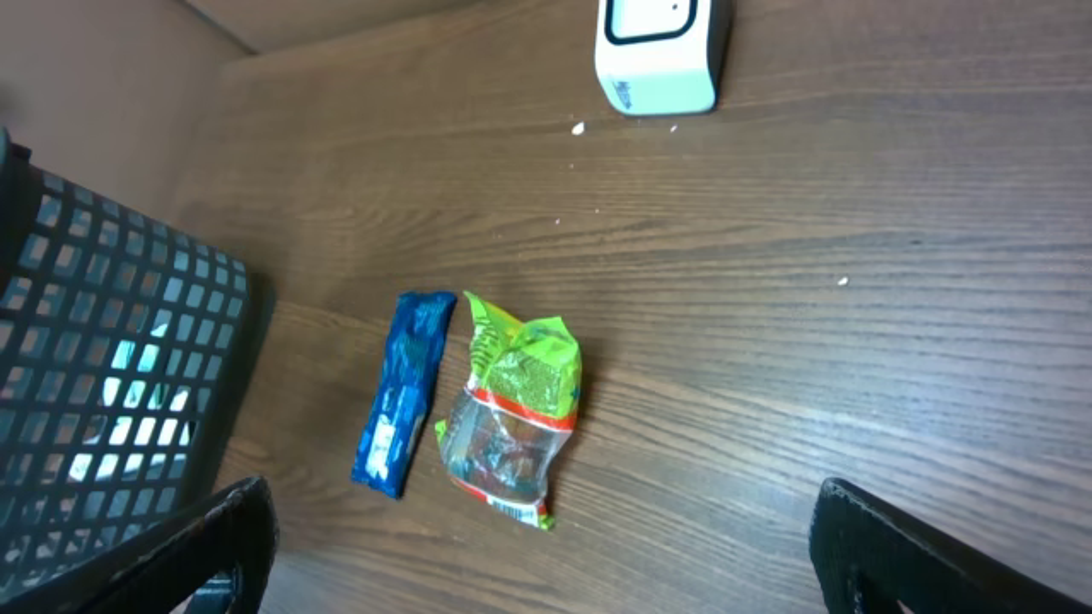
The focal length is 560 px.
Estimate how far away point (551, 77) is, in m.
0.534
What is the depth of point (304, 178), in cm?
70.9
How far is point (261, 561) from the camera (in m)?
0.091
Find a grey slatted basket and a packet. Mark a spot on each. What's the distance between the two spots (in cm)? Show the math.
Grey slatted basket: at (133, 309), depth ~ 53.4 cm
Packet: at (505, 432), depth ~ 40.2 cm
Gap in the image plane ~ 38.2 cm
Depth gap = 53.4 - 40.2 = 13.2 cm
Distance = sqrt(gap in the image plane**2 + depth gap**2) = sqrt(38.2**2 + 13.2**2) = 40.4 cm
